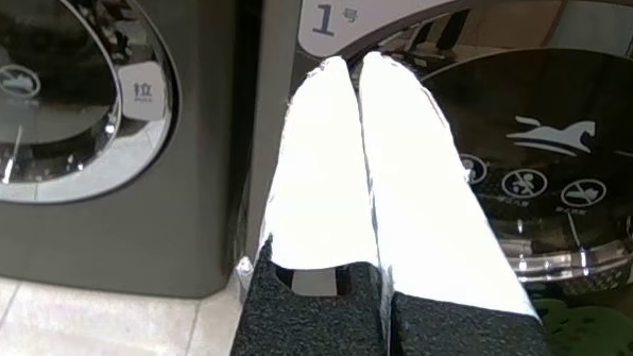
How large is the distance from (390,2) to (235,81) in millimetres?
278

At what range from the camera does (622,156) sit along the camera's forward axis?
2.679 feet

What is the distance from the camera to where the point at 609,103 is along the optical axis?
2.456 feet

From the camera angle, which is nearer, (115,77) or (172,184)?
(115,77)

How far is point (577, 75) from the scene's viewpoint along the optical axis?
2.358 feet

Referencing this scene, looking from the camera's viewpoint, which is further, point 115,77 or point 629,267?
point 629,267

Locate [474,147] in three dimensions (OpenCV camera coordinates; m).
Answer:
(0.184, -0.038, 0.817)

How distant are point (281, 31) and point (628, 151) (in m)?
0.423

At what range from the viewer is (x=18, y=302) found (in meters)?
1.254

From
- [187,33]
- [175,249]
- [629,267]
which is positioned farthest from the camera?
[175,249]

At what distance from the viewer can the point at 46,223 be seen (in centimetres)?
109.2

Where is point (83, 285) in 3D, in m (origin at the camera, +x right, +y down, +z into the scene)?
(-0.417, 0.189, 1.256)

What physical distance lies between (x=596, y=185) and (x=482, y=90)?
22.1 cm

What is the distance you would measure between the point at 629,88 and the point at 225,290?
0.830 metres

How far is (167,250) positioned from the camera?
44.99 inches

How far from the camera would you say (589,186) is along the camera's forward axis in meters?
0.862

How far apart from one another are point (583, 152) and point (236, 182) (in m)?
0.493

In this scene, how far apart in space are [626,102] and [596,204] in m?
0.184

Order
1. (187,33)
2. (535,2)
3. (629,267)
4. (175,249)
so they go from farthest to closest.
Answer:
1. (175,249)
2. (629,267)
3. (187,33)
4. (535,2)

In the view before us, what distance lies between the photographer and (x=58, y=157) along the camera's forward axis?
96.1 centimetres

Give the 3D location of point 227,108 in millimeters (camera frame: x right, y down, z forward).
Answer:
(-114, -91, 891)

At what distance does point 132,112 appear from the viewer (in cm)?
86.1

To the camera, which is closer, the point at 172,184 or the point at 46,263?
the point at 172,184
